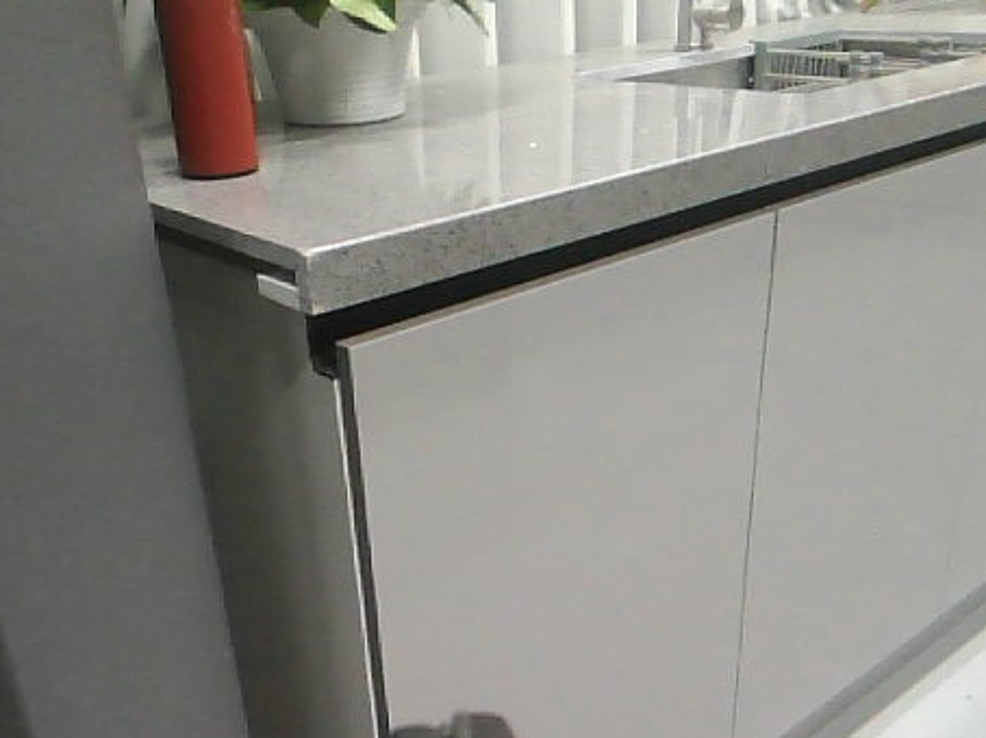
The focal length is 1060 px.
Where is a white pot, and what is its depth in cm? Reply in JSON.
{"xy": [339, 74], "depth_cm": 108.6}
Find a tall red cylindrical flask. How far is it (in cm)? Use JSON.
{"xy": [222, 66], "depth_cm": 85.9}
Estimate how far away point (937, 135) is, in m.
1.094
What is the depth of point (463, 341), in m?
0.783
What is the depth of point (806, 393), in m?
1.112
